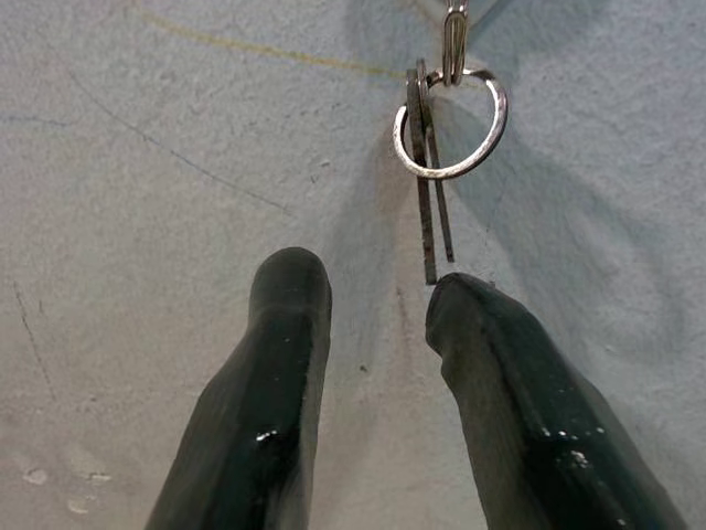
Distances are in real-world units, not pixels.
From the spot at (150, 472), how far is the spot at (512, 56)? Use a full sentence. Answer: From the spot at (150, 472) to the spot at (512, 56) it is 8.9 inches.
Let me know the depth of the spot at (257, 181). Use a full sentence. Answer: Measured from the camera, the spot at (257, 181) is 5.6 inches away.
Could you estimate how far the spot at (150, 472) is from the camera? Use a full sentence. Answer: Judging by eye, the spot at (150, 472) is 8.3 inches from the camera.
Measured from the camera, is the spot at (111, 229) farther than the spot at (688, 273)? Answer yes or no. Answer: yes
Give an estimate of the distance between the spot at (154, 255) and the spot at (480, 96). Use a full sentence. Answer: The direct distance between the spot at (154, 255) and the spot at (480, 96) works out to 4.8 inches.
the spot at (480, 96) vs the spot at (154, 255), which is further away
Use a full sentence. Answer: Comparing the spot at (154, 255) and the spot at (480, 96), the more distant object is the spot at (154, 255).
